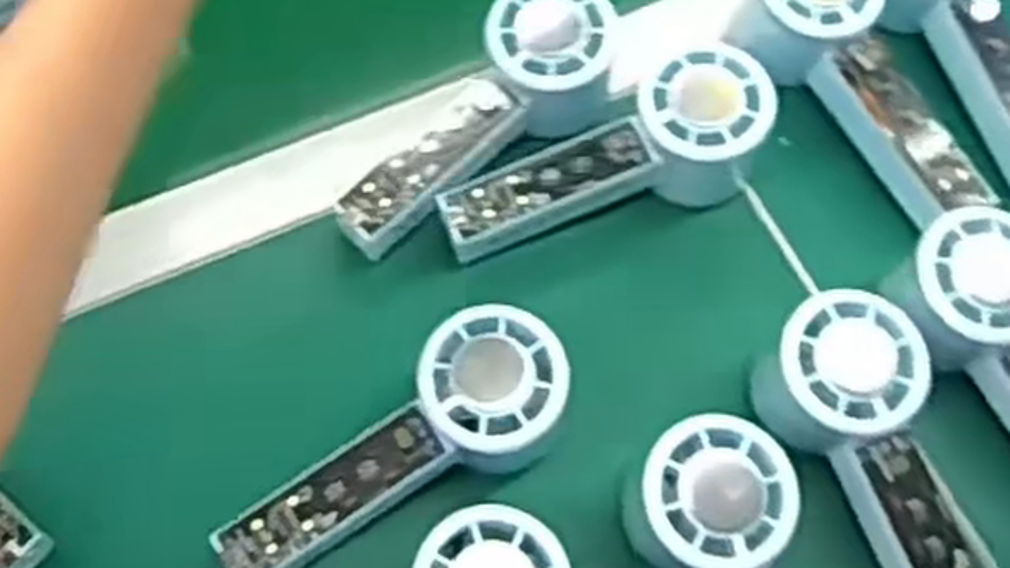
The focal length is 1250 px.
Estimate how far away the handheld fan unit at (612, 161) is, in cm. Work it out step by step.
Opposite edges: (457, 261), (768, 75)
Real size ≈ 16.1 cm
Size in pixels = √((768 - 457)² + (261 - 75)²) = 362 px
Depth = focal length × real size / size in pixels = 1250 × 16.1 / 362 = 55.6 cm
